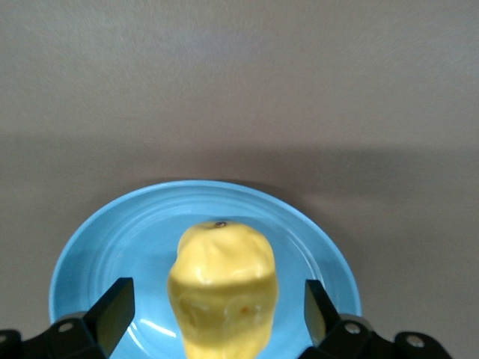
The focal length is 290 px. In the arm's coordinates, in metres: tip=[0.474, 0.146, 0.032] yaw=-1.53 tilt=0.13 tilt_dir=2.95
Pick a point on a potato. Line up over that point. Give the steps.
Potato: at (222, 288)
Spot straight below the gripper: (222, 286)
Offset right in the picture ≈ 0.001 m
Offset up in the picture ≈ 0.010 m
Picture right, in the arm's axes = (cos(yaw), sin(yaw)) = (cos(-1.53), sin(-1.53)) = (0.041, -0.999)
Picture up, in the arm's axes = (-sin(yaw), cos(yaw)) = (0.999, 0.041)
Move = offset right × picture right + offset up × picture up = 0.001 × (0.041, -0.999) + 0.010 × (0.999, 0.041) = (0.010, -0.001) m
Target = tip + move = (0.474, 0.146) + (0.010, -0.001) = (0.484, 0.145) m
Distance to move = √(0.010² + (-0.001)²) = 0.010 m
Lined up before moving (within 0.02 m)? 0.010 < 0.02, so yes
